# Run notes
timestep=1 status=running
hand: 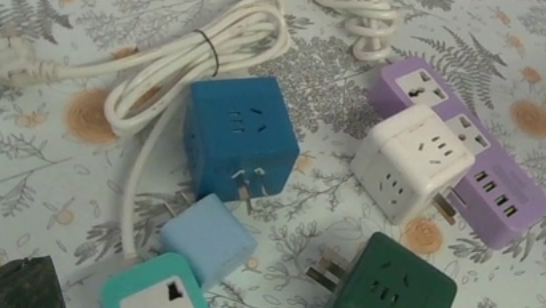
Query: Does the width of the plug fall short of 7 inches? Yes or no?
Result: Yes.
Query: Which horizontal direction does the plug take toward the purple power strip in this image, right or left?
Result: Right.
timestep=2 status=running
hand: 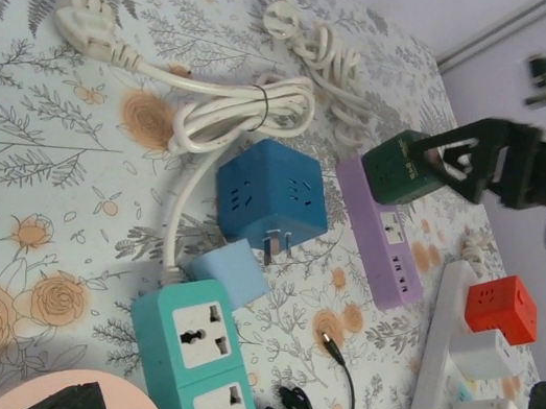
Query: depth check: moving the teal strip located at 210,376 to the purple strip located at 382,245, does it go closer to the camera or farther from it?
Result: Farther.
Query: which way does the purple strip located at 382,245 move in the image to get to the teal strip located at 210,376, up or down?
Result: Down.
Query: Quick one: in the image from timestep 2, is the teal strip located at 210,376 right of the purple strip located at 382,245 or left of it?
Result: Left.
